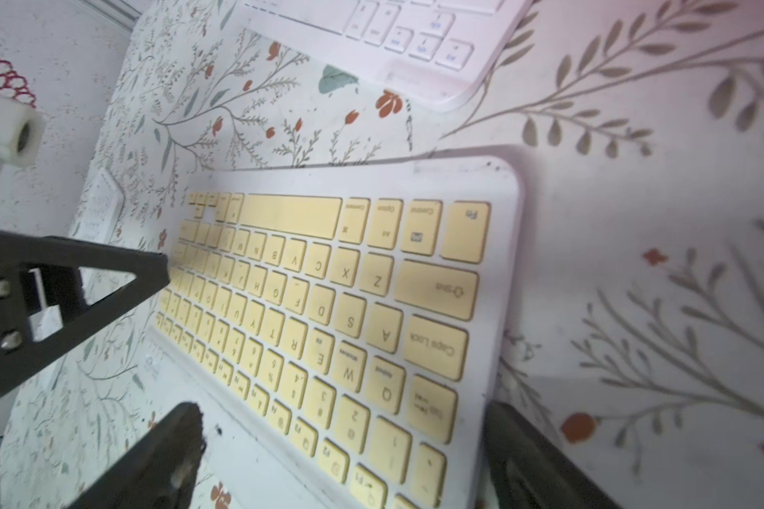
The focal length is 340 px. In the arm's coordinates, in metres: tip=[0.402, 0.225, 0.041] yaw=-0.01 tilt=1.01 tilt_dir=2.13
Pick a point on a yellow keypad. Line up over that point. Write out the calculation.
Yellow keypad: pixel (335, 314)
Where the gripper would land: (396, 414)
Gap right in the image ≈ -0.028 m
Gap up in the image ≈ 0.034 m
Image right, in the arm's axes = (cos(yaw), sin(yaw)) = (cos(-0.01), sin(-0.01)) = (1.000, -0.010)
Image up, in the arm's axes = (-sin(yaw), cos(yaw)) = (0.010, 1.000)
Move = gap right * image right + gap up * image up = -0.028 * (1.000, -0.010) + 0.034 * (0.010, 1.000) = (-0.028, 0.034) m
Goal = tip + move = (0.402, 0.225) + (-0.028, 0.034) = (0.374, 0.259) m
Length of the move = sqrt((-0.028)^2 + 0.034^2) = 0.044 m
Already lined up (within 0.02 m)? 0.044 >= 0.02, so no
